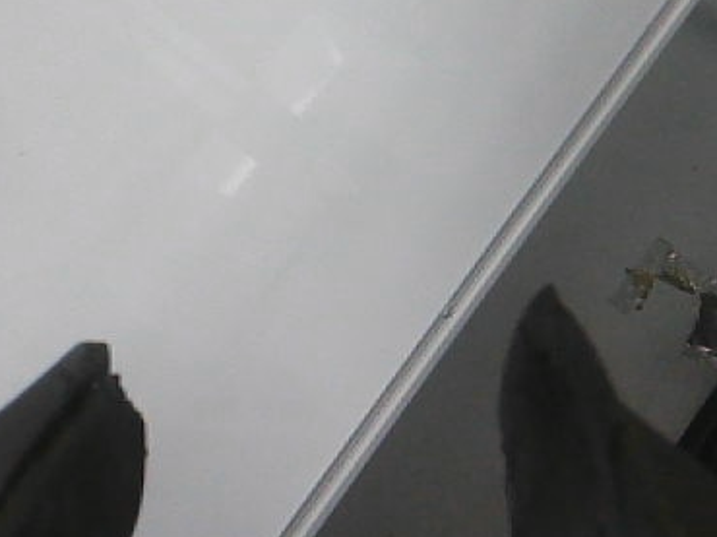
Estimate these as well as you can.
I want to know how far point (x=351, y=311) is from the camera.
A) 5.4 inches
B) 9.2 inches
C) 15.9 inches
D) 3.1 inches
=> C) 15.9 inches
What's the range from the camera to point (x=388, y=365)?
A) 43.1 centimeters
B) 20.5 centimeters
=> A) 43.1 centimeters
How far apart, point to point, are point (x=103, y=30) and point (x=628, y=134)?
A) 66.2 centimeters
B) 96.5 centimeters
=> B) 96.5 centimeters
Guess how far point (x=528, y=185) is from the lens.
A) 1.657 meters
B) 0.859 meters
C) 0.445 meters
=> C) 0.445 meters
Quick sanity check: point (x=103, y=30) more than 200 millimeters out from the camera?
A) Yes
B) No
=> A) Yes
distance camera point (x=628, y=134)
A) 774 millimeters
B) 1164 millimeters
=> B) 1164 millimeters
